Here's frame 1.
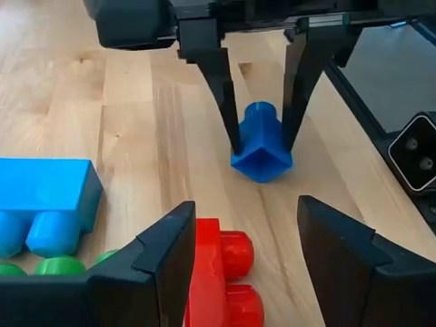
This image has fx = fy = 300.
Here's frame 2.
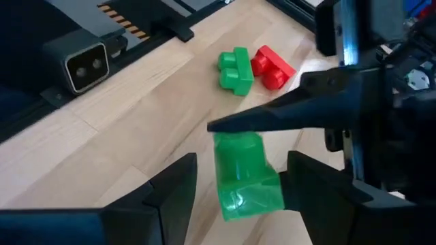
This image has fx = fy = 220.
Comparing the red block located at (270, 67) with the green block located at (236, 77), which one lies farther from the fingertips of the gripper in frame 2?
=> the red block
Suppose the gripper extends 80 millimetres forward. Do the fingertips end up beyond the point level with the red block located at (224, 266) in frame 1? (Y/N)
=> Y
